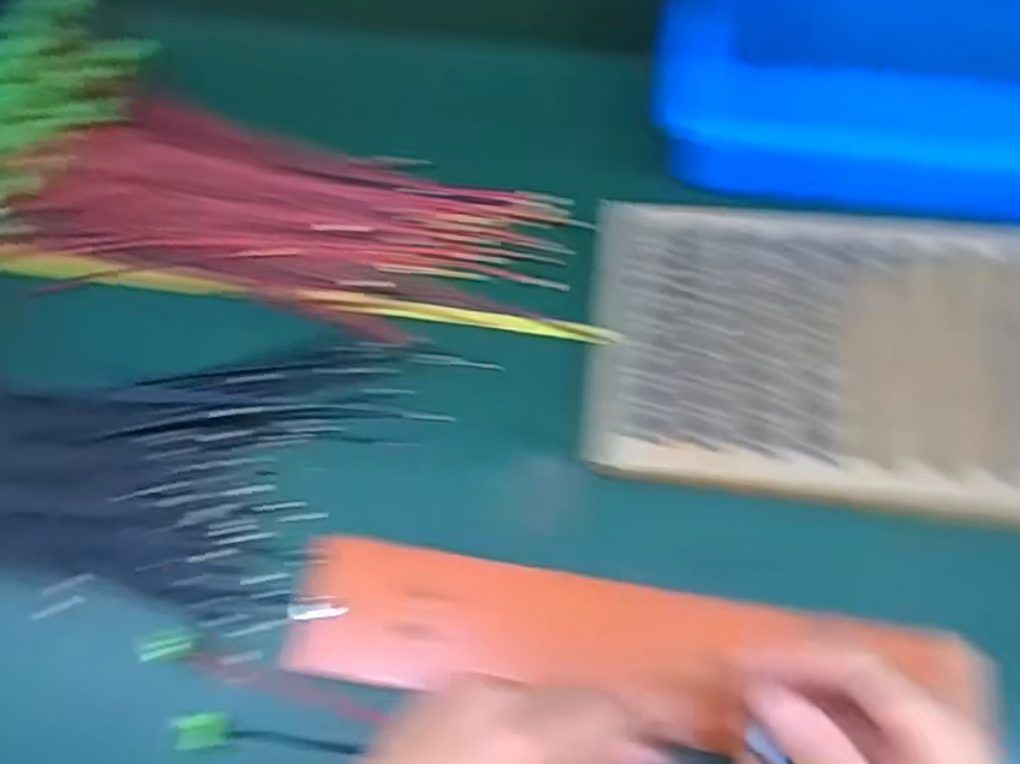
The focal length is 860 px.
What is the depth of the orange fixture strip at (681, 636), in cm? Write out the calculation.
Edges: (307, 601), (994, 714)
Real span ≈ 34.5 cm
Apparent span = √((994 − 307)² + (714 − 601)²) = 696 px
Distance from the camera = focal length × real span / apparent span = 860 × 34.5 / 696 = 42.6 cm
